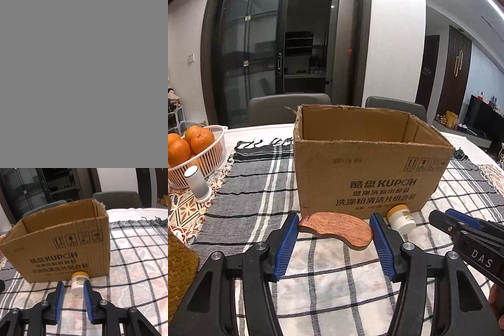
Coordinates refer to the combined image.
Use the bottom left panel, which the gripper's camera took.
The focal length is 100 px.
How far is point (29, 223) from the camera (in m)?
0.287
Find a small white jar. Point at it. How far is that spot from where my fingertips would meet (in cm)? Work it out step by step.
Where the fingertips would meet: pixel (74, 285), depth: about 12.9 cm
Small white jar: pixel (79, 283), depth: about 19.5 cm
Forward = object depth - fingertip depth = 19.5 - 12.9 = 6.6 cm
Right of the fingertips: about 1.2 cm
Down from the fingertips: about 1.3 cm
Straight-line distance = sqrt(forward^2 + right^2 + down^2) = sqrt(6.6^2 + 1.2^2 + 1.3^2) = 6.8 cm
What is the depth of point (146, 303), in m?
0.151
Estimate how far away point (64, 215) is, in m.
0.270
